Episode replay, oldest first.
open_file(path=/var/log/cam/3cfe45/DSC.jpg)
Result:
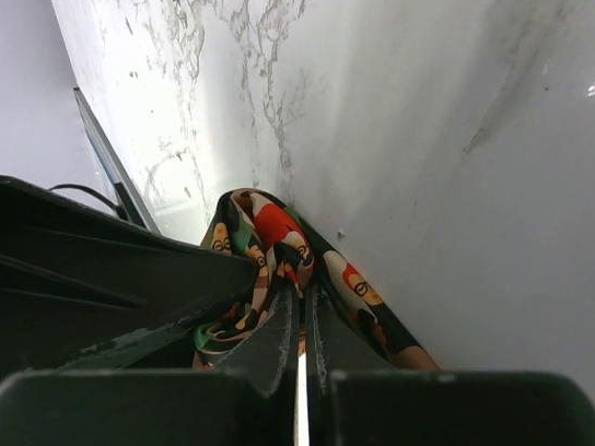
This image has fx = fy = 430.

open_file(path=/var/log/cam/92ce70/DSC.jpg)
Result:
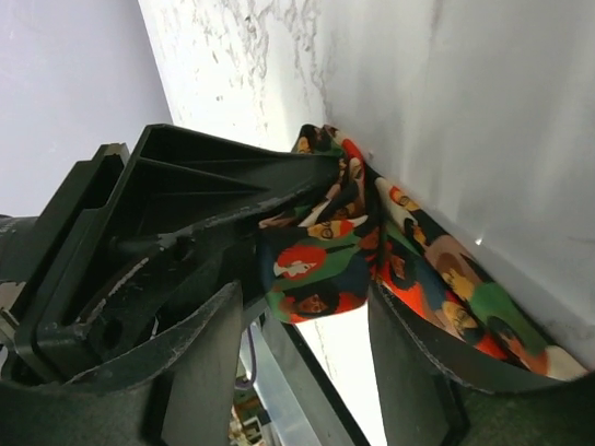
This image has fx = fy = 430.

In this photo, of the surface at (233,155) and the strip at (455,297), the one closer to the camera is the strip at (455,297).
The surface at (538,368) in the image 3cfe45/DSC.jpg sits 8.3cm from the camera.
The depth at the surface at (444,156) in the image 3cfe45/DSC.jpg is 8.6cm.
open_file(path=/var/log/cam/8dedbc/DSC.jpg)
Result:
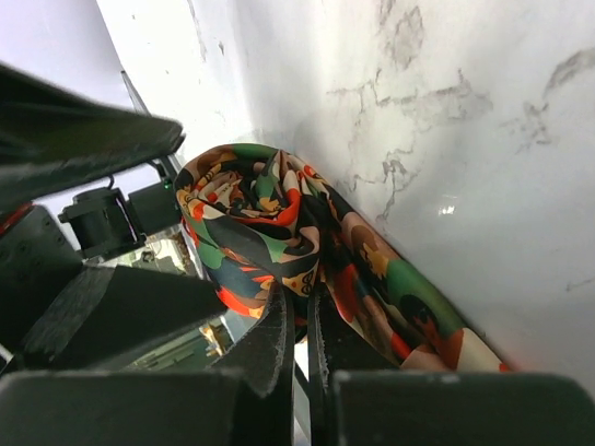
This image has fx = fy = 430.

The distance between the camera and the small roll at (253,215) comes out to 13.1cm.
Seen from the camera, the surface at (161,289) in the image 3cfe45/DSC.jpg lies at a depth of 12.5cm.
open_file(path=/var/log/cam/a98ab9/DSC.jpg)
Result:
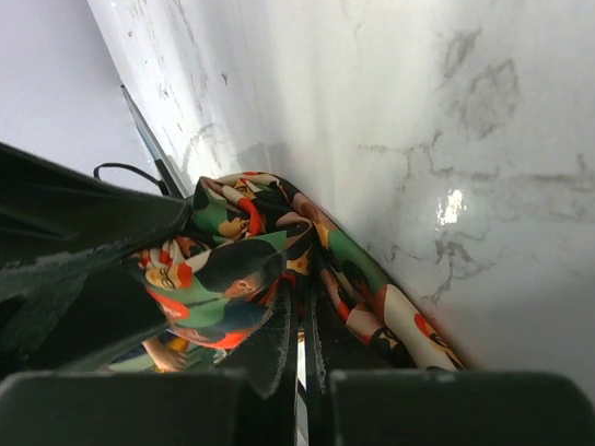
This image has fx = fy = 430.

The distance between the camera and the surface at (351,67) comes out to 7.8cm.
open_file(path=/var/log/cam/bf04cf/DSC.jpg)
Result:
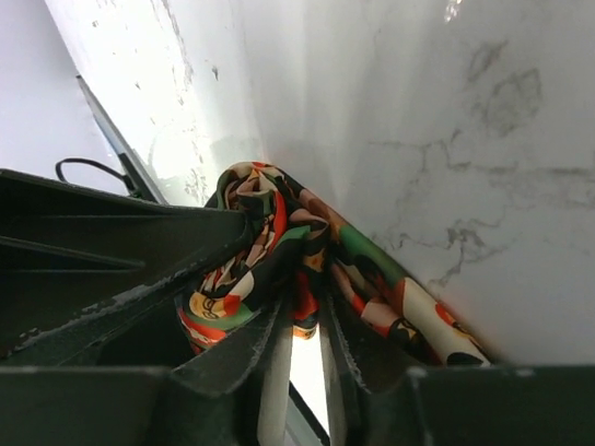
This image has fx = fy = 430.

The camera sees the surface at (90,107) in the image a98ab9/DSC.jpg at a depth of 72.3cm.
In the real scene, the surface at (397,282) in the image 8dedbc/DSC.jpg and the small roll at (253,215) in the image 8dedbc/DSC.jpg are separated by 4.9cm, point to point.
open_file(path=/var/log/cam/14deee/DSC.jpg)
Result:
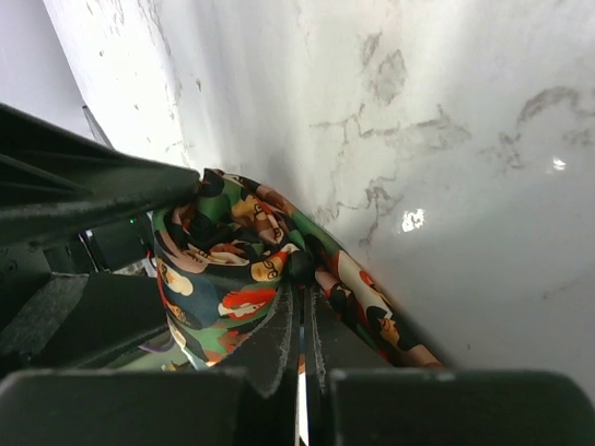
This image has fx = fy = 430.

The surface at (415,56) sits 7.6cm from the camera.
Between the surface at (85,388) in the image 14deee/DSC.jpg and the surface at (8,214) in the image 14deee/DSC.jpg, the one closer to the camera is the surface at (85,388) in the image 14deee/DSC.jpg.
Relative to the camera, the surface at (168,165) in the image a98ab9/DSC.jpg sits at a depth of 53.0cm.
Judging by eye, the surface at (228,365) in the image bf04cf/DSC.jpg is 7.9cm from the camera.
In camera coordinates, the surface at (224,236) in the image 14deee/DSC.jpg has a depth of 14.8cm.
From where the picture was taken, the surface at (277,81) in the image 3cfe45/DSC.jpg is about 13.2cm away.
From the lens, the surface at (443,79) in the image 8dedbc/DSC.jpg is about 7.1cm away.
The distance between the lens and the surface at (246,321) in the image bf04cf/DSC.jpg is 10.6cm.
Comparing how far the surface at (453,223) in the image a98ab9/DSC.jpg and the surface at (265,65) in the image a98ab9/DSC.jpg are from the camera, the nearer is the surface at (453,223) in the image a98ab9/DSC.jpg.
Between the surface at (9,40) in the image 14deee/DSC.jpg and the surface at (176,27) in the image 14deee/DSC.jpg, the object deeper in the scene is the surface at (9,40) in the image 14deee/DSC.jpg.
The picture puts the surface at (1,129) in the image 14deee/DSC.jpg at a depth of 15.4cm.
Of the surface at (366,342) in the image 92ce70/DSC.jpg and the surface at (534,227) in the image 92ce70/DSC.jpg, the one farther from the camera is the surface at (366,342) in the image 92ce70/DSC.jpg.
